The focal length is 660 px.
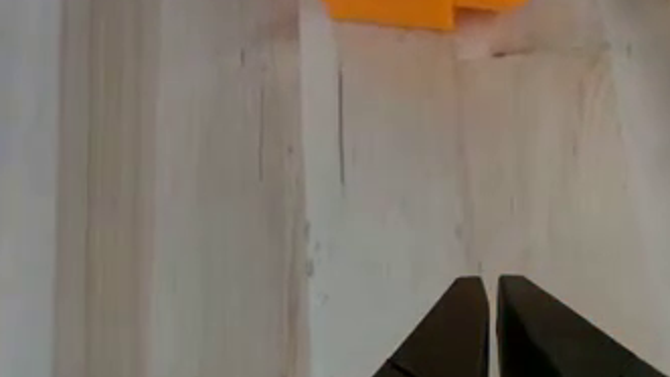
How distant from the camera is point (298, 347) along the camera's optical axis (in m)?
0.177

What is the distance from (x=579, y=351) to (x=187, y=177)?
0.144 meters

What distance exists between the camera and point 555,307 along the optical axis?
0.088m

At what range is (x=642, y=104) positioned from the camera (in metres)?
0.174

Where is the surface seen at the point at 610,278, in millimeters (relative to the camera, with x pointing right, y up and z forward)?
(72, -24, 163)

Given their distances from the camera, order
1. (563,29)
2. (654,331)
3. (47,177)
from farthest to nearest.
1. (47,177)
2. (563,29)
3. (654,331)

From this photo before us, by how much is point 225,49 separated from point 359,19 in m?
0.042

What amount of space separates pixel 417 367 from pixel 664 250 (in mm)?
119

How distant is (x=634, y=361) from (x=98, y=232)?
0.163 m

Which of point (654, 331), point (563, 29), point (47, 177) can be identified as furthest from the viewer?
point (47, 177)

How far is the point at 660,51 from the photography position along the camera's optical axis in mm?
177

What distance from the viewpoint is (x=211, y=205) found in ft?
0.634

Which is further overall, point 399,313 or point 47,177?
point 47,177

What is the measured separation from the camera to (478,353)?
75mm

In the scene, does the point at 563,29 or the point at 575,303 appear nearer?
the point at 575,303

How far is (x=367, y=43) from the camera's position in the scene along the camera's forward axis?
197 millimetres

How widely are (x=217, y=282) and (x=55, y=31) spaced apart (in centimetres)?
9.9

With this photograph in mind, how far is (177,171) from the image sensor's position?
0.199 m

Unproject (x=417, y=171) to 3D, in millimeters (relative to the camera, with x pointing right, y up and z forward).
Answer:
(24, 5, 183)

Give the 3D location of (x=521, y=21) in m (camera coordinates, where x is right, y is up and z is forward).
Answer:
(0.055, 0.049, 0.189)

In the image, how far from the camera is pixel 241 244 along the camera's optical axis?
0.617ft

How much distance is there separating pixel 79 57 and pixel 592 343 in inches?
7.36
